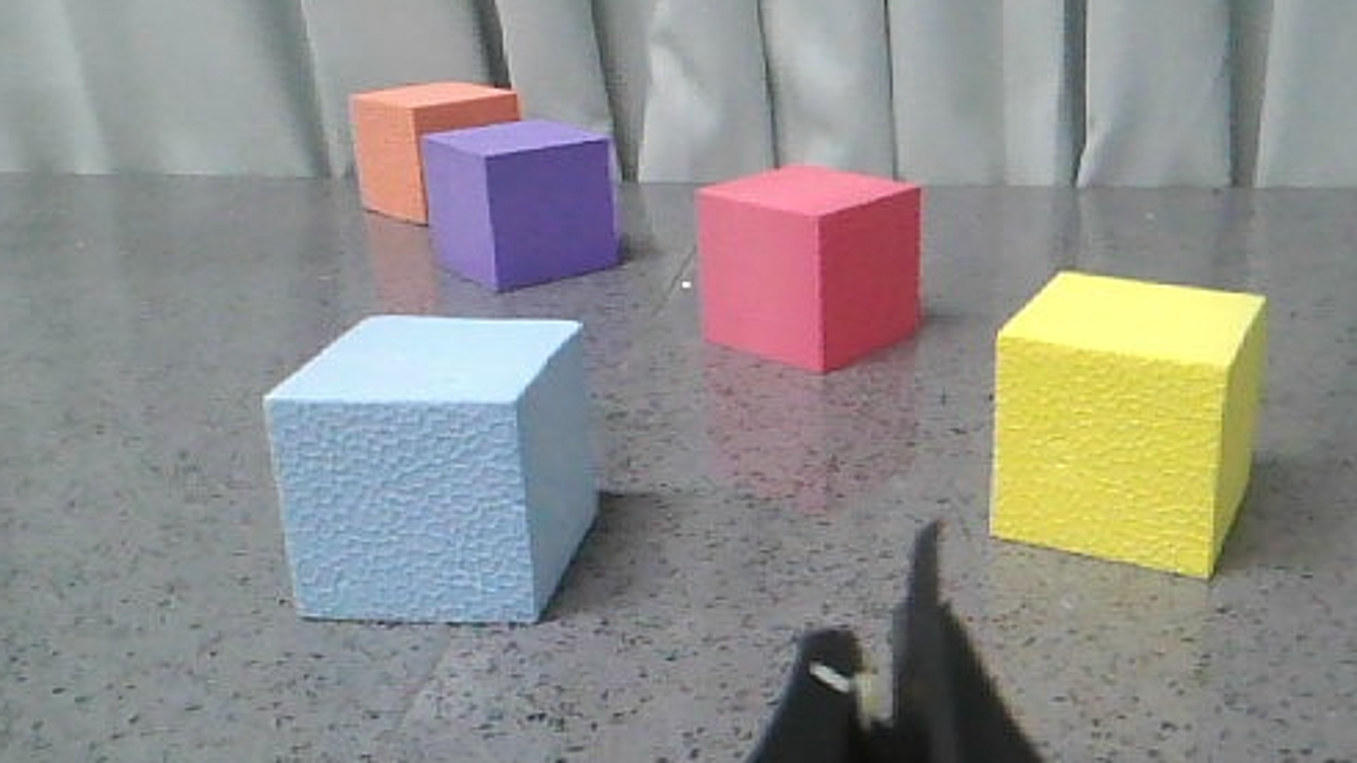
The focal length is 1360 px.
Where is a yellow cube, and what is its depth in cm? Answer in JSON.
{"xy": [1126, 421], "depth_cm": 34.7}
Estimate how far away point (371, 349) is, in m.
0.348
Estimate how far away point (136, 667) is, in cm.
31.7
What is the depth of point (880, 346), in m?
0.517
